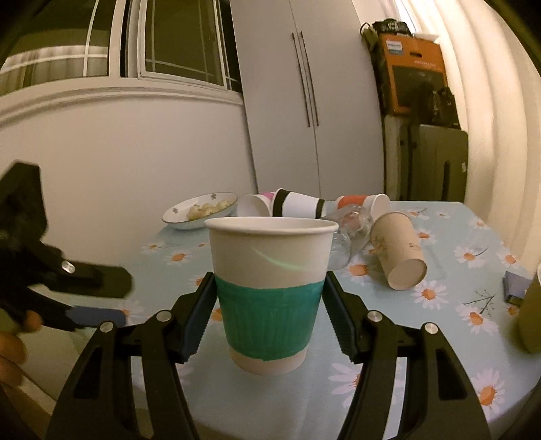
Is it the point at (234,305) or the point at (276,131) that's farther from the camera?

point at (276,131)

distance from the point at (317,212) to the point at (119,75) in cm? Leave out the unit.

88.5

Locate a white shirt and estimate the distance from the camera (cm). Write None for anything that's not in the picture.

None

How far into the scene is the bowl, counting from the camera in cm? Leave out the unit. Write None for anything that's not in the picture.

47.5

